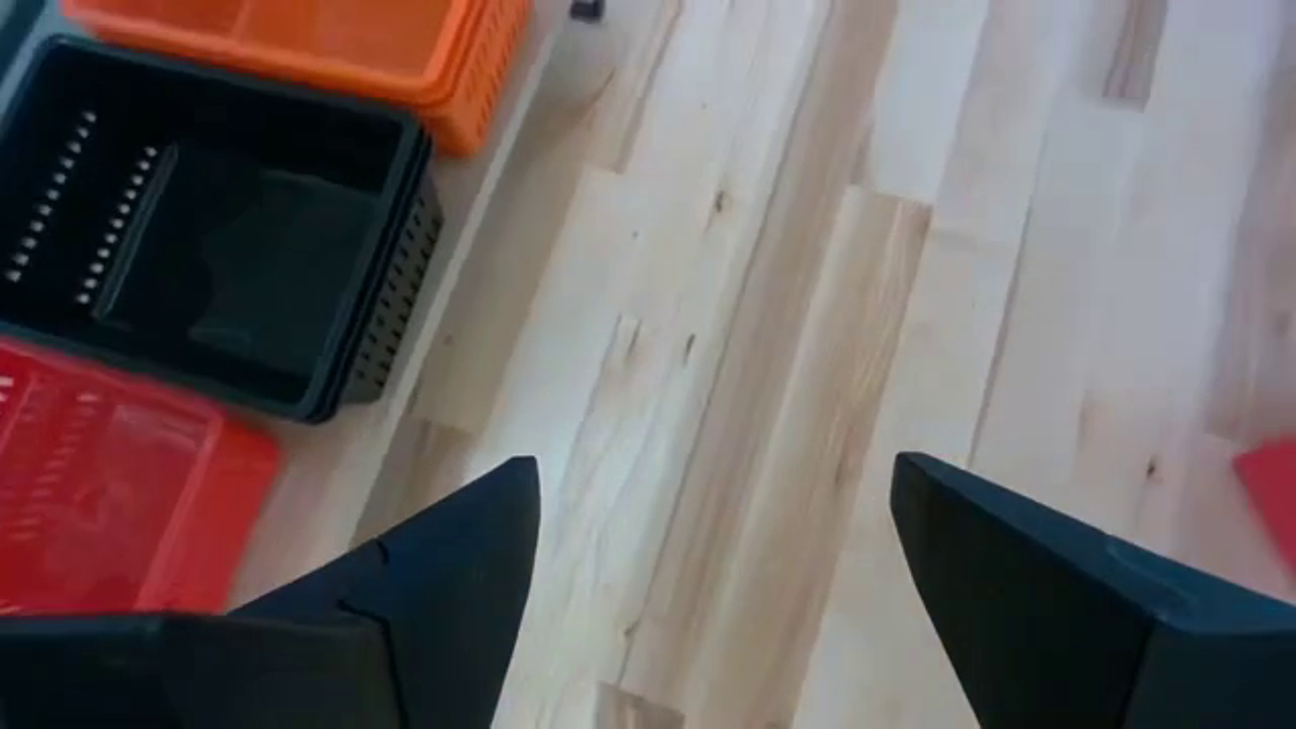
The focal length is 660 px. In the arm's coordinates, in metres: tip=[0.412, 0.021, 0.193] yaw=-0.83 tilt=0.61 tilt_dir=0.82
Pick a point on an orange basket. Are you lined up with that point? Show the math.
Orange basket: at (438, 67)
Going straight down, the gripper lands at: (702, 522)
Error right in the image ≈ -0.090 m
Error up in the image ≈ 0.152 m
Image right, in the arm's axes = (cos(yaw), sin(yaw)) = (cos(-0.83), sin(-0.83)) = (0.675, -0.738)
Image up, in the arm's axes = (-sin(yaw), cos(yaw)) = (0.738, 0.675)
Move = error right · image right + error up · image up = -0.090 · (0.675, -0.738) + 0.152 · (0.738, 0.675) = (0.051, 0.169) m
Target = tip + move = (0.412, 0.021) + (0.051, 0.169) = (0.463, 0.190) m
Distance to move = √(0.051² + 0.169²) = 0.177 m
Lined up (within 0.02 m)? 0.177 ≥ 0.02, so no
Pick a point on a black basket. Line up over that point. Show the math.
Black basket: at (223, 211)
Going straight down, the gripper lands at: (702, 522)
Error right in the image ≈ -0.208 m
Error up in the image ≈ 0.132 m
Image right, in the arm's axes = (cos(yaw), sin(yaw)) = (cos(-0.83), sin(-0.83)) = (0.675, -0.738)
Image up, in the arm's axes = (-sin(yaw), cos(yaw)) = (0.738, 0.675)
Move = error right · image right + error up · image up = -0.208 · (0.675, -0.738) + 0.132 · (0.738, 0.675) = (-0.043, 0.243) m
Target = tip + move = (0.412, 0.021) + (-0.043, 0.243) = (0.369, 0.264) m
Distance to move = √((-0.043)² + 0.243²) = 0.247 m
Already lined up (within 0.02 m)? 0.247 ≥ 0.02, so no
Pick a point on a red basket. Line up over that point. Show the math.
Red basket: at (136, 474)
Going straight down, the gripper lands at: (702, 522)
Error right in the image ≈ -0.239 m
Error up in the image ≈ 0.018 m
Image right, in the arm's axes = (cos(yaw), sin(yaw)) = (cos(-0.83), sin(-0.83)) = (0.675, -0.738)
Image up, in the arm's axes = (-sin(yaw), cos(yaw)) = (0.738, 0.675)
Move = error right · image right + error up · image up = -0.239 · (0.675, -0.738) + 0.018 · (0.738, 0.675) = (-0.148, 0.189) m
Target = tip + move = (0.412, 0.021) + (-0.148, 0.189) = (0.264, 0.210) m
Distance to move = √((-0.148)² + 0.189²) = 0.240 m
Already lined up (within 0.02 m)? 0.240 ≥ 0.02, so no
